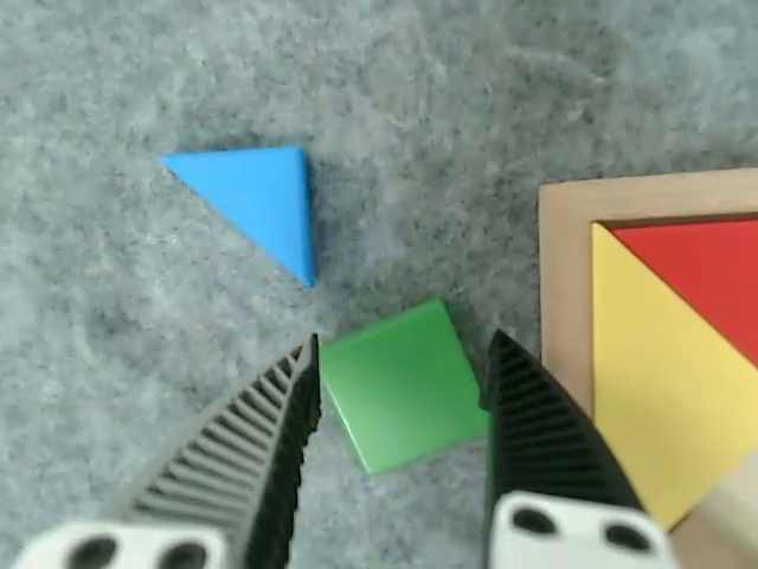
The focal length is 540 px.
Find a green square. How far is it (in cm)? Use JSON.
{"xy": [398, 378], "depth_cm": 12.4}
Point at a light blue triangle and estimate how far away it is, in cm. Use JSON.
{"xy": [256, 189], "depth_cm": 11.7}
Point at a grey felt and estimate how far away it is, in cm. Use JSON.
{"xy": [432, 112], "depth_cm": 12.0}
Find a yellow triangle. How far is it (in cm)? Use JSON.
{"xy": [675, 388], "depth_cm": 11.8}
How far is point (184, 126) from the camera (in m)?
0.122
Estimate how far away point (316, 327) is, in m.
0.132
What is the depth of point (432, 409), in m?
0.127
